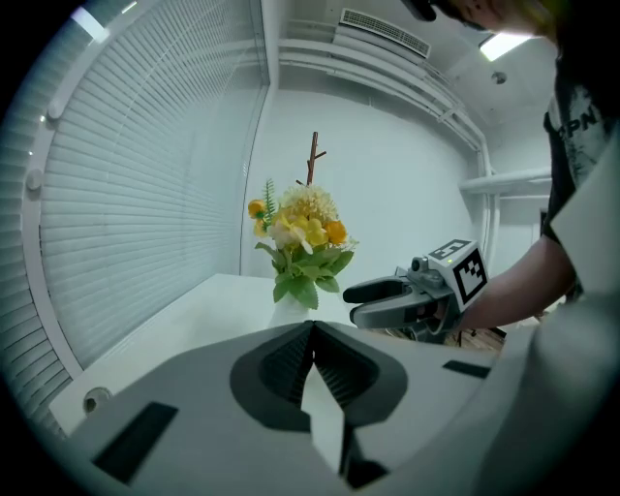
> Range to pixel (394,135)?
4.0ft
> Can the camera see the flowers right now?
yes
